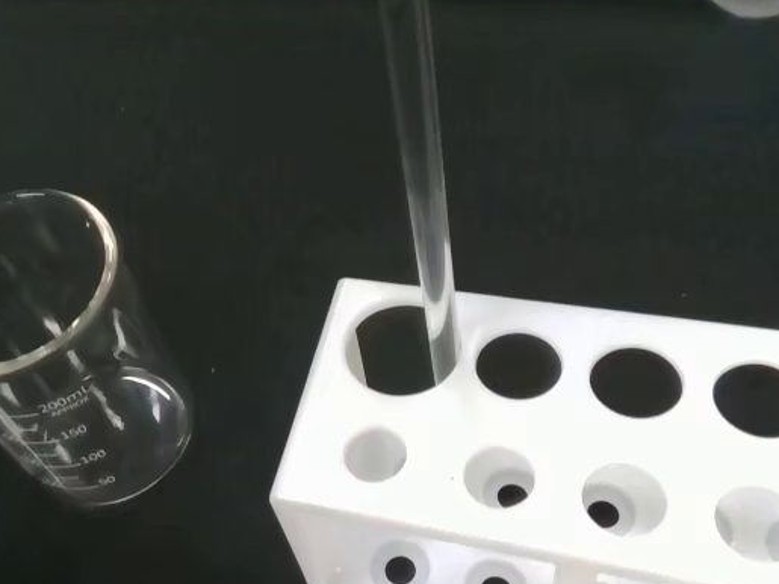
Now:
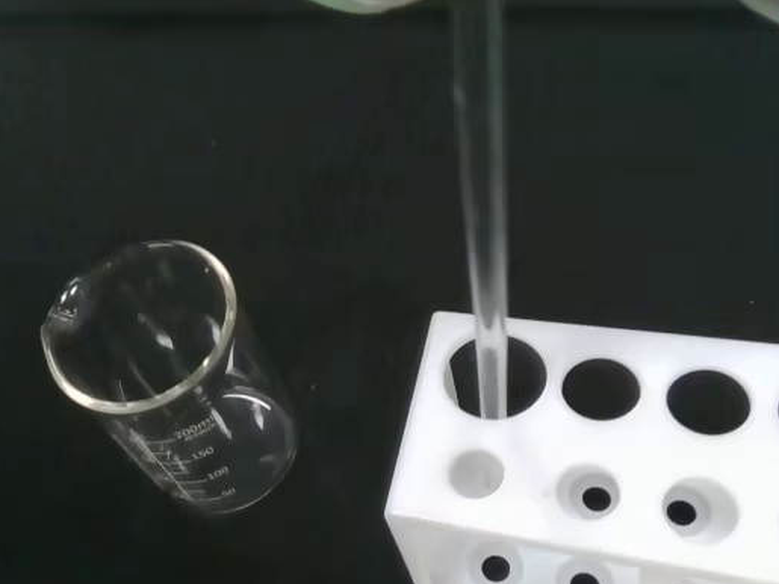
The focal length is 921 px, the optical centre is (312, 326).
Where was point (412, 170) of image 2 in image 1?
[334, 144]
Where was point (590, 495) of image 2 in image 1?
[507, 492]
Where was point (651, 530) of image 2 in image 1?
[566, 520]
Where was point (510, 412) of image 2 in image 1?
[419, 388]
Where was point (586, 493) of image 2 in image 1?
[502, 489]
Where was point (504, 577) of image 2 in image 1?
[409, 580]
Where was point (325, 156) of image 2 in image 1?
[243, 127]
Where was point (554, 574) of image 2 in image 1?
[463, 576]
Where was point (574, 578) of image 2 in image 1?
[484, 582]
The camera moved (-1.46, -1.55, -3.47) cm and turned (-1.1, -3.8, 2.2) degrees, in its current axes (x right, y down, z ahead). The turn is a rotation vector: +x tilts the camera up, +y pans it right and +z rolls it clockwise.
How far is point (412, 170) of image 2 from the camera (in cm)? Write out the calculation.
Same point in image 1: (334, 144)
Lens distortion: small
Without the rotation = (334, 144) rotated by (1.1, 3.8, -2.2) degrees = (388, 123)
Disparity in y = 123 - 170 = -47 px
Pixels from centre = 123 - 326 = -203 px
Depth = (focal length · move down - pixels from centre · move ahead) / disparity = (921 · (-1.55) - (-203) · (-3.47)) / (-47) = (-1427.55 - 704.41) / (-47) = -2131.96 / (-47) = 45.4 cm
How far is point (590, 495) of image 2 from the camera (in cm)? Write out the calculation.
Same point in image 1: (507, 492)
Lens distortion: small
Without the rotation = (507, 492) rotated by (1.1, 3.8, -2.2) degrees = (577, 468)
Disparity in y = 468 - 495 = -27 px
Pixels from centre = 468 - 326 = 142 px
Depth = (focal length · move down - pixels from centre · move ahead) / disparity = (921 · (-1.55) - 142 · (-3.47)) / (-27) = (-1427.55 - (-492.74)) / (-27) = -934.81 / (-27) = 34.6 cm
